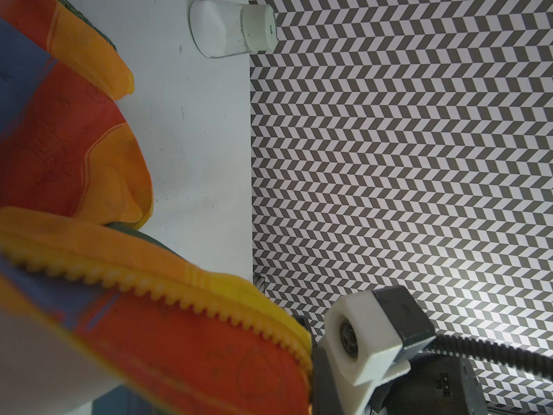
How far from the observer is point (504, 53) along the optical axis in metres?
0.417

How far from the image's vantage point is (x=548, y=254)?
0.441 meters

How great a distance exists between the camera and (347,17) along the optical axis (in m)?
0.491

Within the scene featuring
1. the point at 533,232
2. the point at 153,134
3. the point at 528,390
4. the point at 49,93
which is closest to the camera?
the point at 49,93

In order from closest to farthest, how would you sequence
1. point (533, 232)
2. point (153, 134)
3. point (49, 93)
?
1. point (49, 93)
2. point (153, 134)
3. point (533, 232)

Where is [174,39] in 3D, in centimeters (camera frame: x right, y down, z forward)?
(-13.4, -21.0, 34.8)

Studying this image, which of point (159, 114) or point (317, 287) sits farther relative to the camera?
point (317, 287)

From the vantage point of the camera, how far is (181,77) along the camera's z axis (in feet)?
1.187

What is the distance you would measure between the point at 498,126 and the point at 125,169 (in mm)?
635

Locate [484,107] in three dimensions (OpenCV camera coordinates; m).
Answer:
(0.416, -0.190, 0.441)

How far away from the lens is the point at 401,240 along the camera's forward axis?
0.552 metres

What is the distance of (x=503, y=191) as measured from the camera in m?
0.452

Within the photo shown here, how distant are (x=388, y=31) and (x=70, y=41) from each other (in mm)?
510

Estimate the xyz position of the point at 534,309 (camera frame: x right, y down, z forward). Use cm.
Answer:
(60.8, 22.1, 47.0)

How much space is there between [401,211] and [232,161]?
40.3 cm

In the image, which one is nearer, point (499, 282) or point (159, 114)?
point (159, 114)

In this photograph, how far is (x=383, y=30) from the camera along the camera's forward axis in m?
0.476

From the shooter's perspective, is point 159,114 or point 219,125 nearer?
point 159,114

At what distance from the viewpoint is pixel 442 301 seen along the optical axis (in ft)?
1.786

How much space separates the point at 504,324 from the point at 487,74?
537mm

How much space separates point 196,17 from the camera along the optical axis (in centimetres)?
36.0

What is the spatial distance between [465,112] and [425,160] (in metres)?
0.109

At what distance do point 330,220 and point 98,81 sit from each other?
1.636 ft
